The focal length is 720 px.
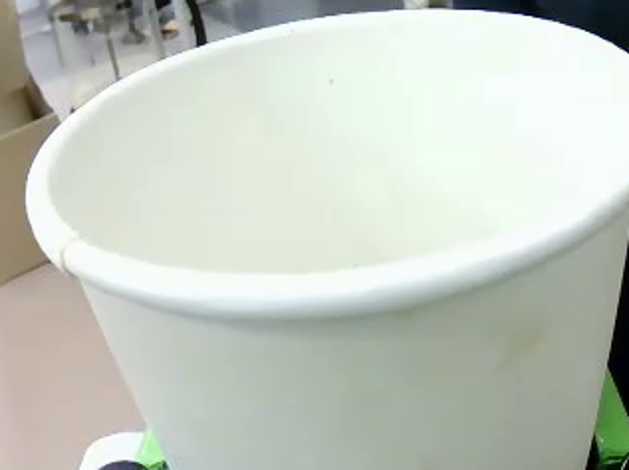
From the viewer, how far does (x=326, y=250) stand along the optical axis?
0.14 metres

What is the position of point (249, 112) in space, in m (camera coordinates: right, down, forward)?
(-0.013, -0.023, 0.135)

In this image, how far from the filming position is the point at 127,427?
322 mm

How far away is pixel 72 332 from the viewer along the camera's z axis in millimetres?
390

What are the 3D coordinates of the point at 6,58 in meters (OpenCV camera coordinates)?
(-0.219, -0.121, 0.470)

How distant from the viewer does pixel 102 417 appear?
0.33 m

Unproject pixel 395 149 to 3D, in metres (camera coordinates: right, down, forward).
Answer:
(0.016, -0.017, 0.140)

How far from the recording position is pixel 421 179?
140 mm

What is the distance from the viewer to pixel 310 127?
140 mm

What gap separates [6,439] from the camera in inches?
12.76

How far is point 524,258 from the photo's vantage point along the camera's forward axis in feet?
0.22

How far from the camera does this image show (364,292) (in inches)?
2.58
